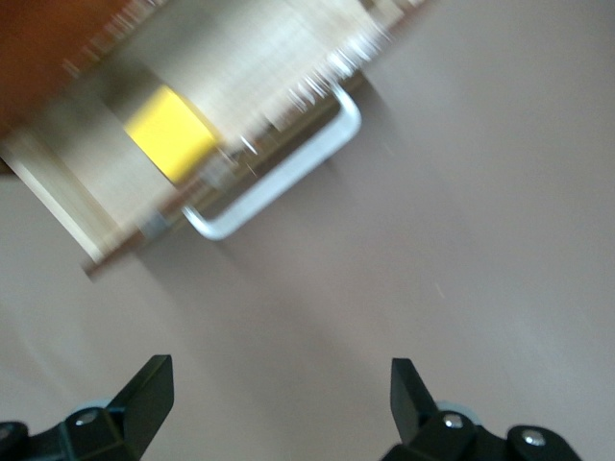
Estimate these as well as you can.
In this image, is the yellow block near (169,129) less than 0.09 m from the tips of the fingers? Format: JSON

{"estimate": false}

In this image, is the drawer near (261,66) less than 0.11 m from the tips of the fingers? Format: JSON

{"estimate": false}

